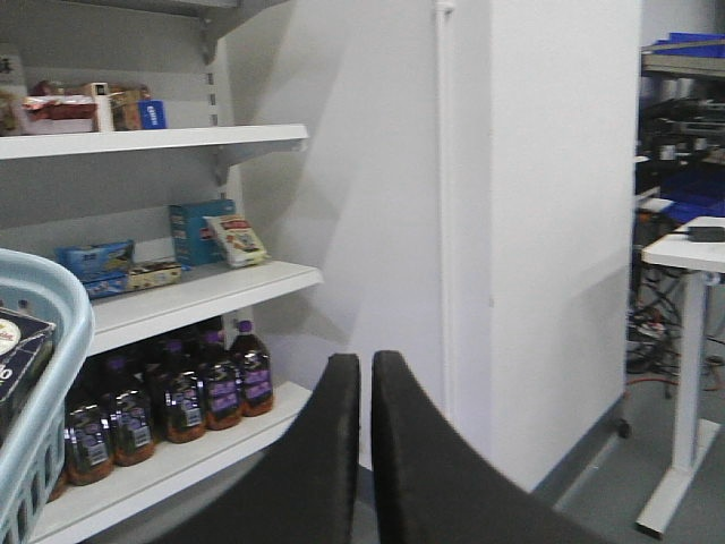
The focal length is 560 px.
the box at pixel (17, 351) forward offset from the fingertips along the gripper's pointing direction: 0.122 m
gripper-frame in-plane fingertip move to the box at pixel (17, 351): left 0.153 m, then down 0.062 m
